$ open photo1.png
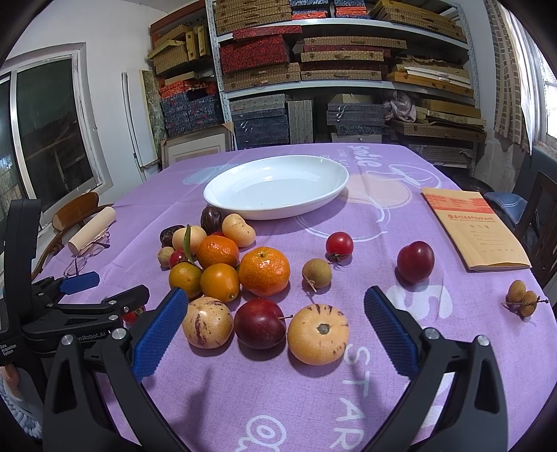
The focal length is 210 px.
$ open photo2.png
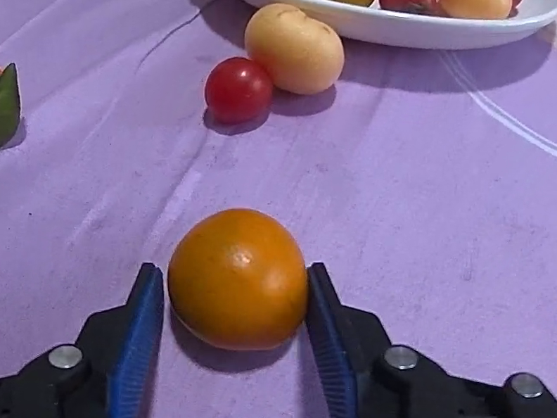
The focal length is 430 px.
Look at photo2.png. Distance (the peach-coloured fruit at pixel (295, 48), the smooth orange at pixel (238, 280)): 10.0 cm
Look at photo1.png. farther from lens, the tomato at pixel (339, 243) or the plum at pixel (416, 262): The tomato
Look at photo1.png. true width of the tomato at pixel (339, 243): 3.0 cm
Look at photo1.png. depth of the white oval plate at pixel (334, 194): 28.9 cm
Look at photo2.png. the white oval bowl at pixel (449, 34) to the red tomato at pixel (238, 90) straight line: 10.0 cm
